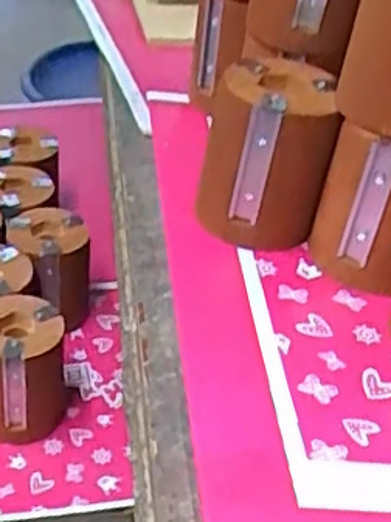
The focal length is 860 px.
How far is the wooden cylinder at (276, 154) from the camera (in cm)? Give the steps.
Edge pixels: (285, 58), (247, 249)
Physical size ≈ 12.7 cm
Size in pixels = √((285 - 247)² + (249 - 58)²) = 195 px
Depth = focal length · physical size / size in pixels = 860 · 12.7 / 195 = 56.0 cm
